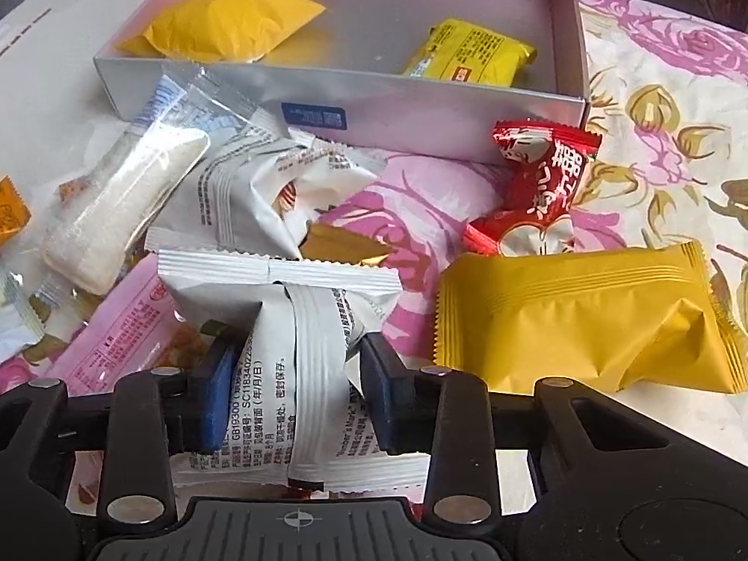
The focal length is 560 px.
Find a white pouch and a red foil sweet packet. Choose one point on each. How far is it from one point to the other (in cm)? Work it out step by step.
White pouch: at (255, 193), depth: about 20.1 cm
Red foil sweet packet: at (551, 156), depth: about 21.0 cm
Offset across the image: about 11.9 cm
Depth offset = 21.0 - 20.1 = 0.9 cm
Distance = sqrt(offset across the image^2 + depth offset^2) = sqrt(11.9^2 + 0.9^2) = 11.9 cm
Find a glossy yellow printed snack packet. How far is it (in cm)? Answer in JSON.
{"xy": [239, 21], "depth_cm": 29.2}
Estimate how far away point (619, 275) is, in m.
0.165
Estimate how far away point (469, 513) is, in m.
0.056
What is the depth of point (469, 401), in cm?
8.3
